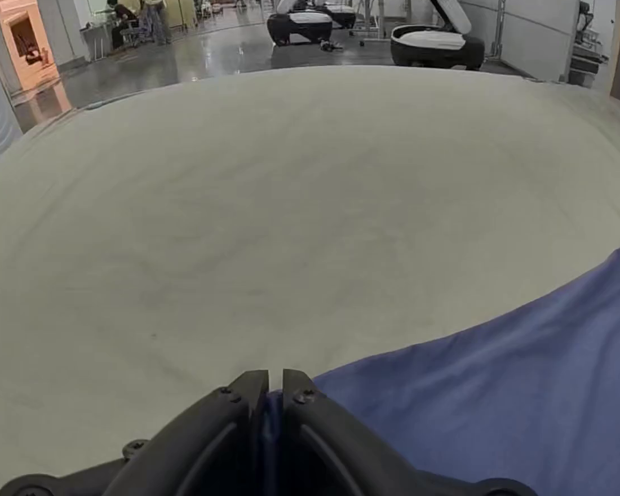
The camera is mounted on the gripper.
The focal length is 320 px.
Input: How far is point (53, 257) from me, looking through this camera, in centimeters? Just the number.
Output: 28.1
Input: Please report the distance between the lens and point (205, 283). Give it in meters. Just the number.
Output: 0.255
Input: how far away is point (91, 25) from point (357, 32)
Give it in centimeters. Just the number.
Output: 525.4
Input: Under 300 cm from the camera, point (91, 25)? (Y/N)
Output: N.
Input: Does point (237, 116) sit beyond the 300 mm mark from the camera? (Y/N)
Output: Y.
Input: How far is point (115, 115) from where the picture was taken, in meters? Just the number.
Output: 0.599
